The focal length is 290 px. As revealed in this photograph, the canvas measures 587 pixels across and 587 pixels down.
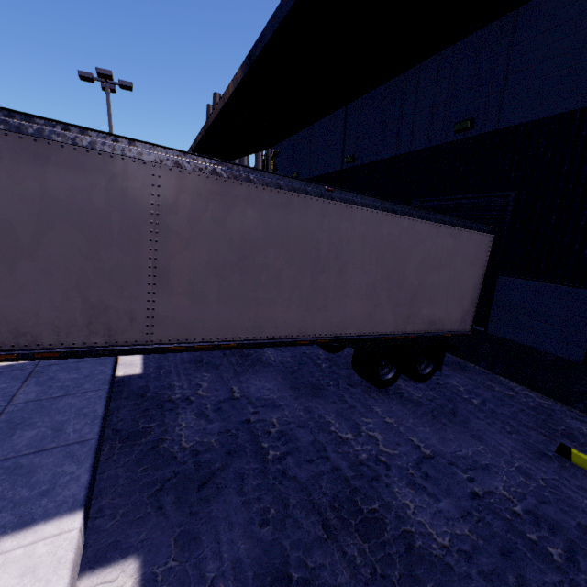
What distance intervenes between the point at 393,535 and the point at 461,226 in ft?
19.8

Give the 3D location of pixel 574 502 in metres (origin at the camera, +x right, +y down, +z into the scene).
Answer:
(3.96, 2.94, 4.14)

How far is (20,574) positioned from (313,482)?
2.96 metres

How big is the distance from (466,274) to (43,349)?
26.9 ft

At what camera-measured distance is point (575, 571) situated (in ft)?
10.5

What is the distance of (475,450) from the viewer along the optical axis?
5.00 meters

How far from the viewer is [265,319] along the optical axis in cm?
500

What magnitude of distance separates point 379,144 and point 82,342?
431 inches

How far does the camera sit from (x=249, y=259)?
463cm

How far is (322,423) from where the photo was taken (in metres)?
5.29

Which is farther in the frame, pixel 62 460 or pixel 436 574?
pixel 62 460

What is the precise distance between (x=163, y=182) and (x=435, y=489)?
561cm

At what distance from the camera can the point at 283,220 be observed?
15.6ft

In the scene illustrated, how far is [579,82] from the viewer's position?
5.80m

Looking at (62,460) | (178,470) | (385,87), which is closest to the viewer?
(62,460)

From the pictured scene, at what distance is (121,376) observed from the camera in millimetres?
6121

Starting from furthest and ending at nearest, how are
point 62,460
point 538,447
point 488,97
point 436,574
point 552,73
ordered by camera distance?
1. point 488,97
2. point 552,73
3. point 538,447
4. point 62,460
5. point 436,574

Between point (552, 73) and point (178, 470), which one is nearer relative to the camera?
point (178, 470)

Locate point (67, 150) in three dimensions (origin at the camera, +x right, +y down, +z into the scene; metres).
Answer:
(-2.61, -1.65, 3.39)

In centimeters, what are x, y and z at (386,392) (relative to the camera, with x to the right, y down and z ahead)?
(212, 224, 667)

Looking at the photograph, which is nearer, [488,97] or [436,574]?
[436,574]

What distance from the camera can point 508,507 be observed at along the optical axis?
3926mm

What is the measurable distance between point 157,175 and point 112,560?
4242 millimetres
